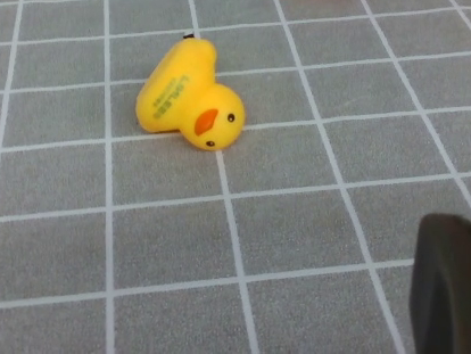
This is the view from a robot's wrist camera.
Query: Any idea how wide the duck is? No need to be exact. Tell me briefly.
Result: Around 4 cm across.
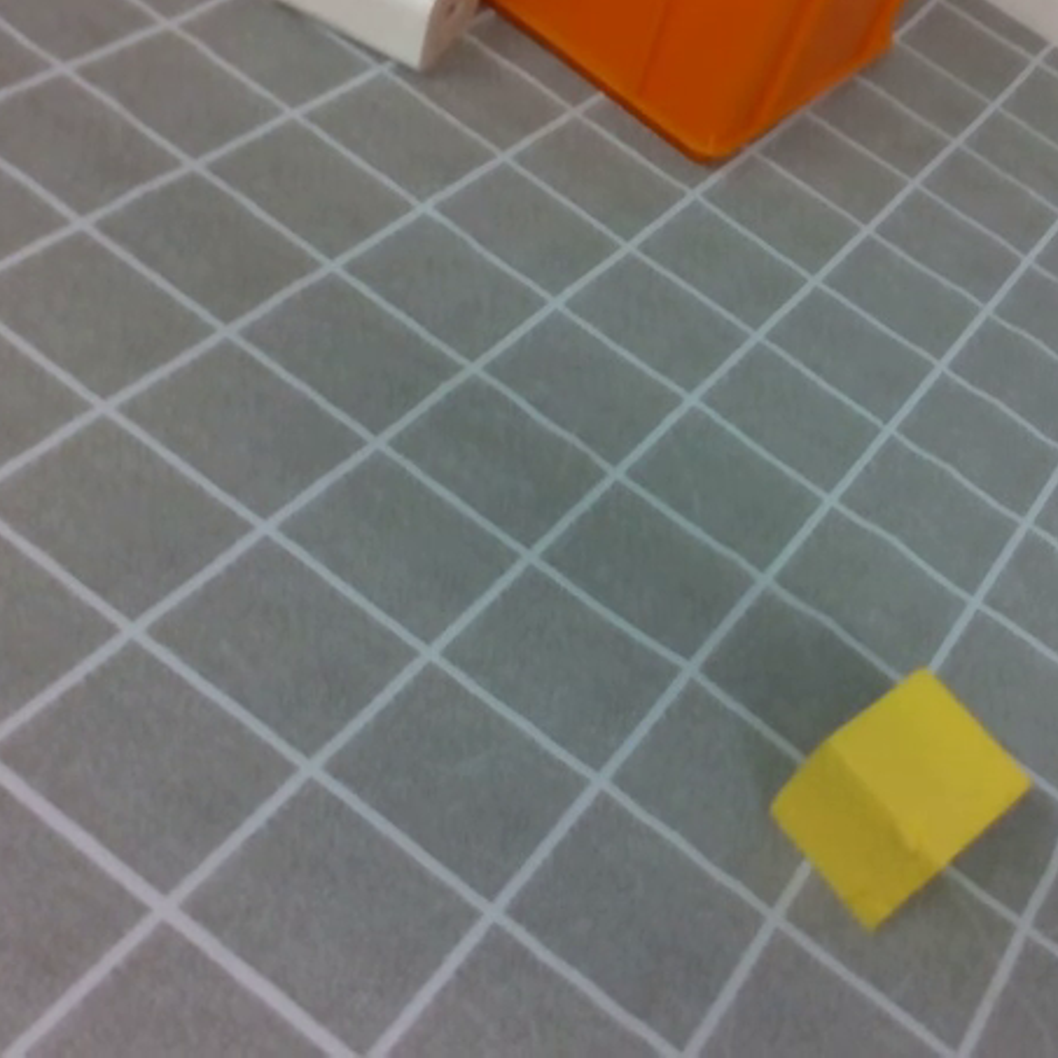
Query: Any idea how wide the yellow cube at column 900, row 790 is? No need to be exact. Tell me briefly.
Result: Around 3 cm across.
